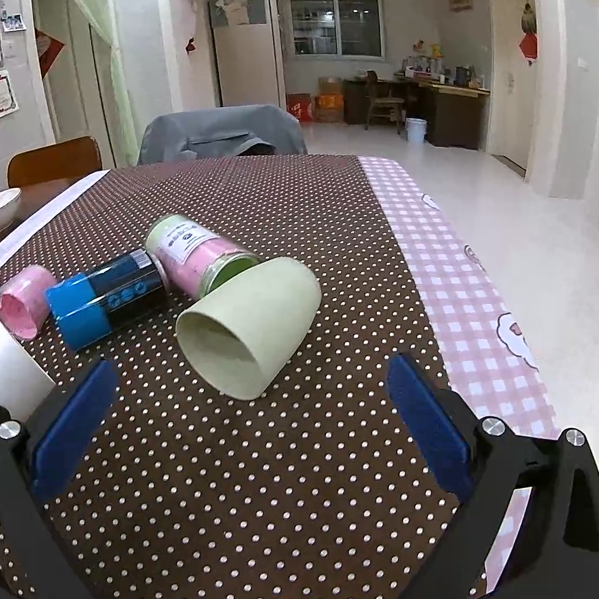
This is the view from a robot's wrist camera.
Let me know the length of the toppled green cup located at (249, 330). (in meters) 0.121 m
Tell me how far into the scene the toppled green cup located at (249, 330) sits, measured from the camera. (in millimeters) 208 mm
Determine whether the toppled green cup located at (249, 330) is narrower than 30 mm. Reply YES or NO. NO
